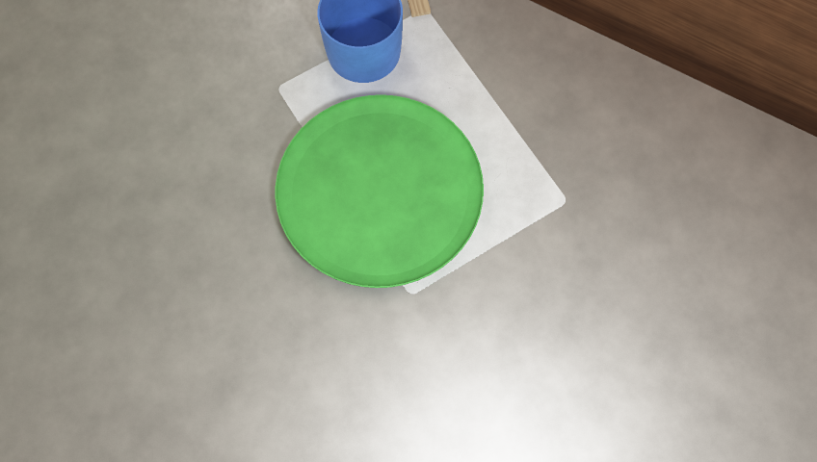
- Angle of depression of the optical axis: 70 deg
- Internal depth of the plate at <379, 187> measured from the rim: 14 mm
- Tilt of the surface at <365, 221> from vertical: 90 deg
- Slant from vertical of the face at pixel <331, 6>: 2 deg
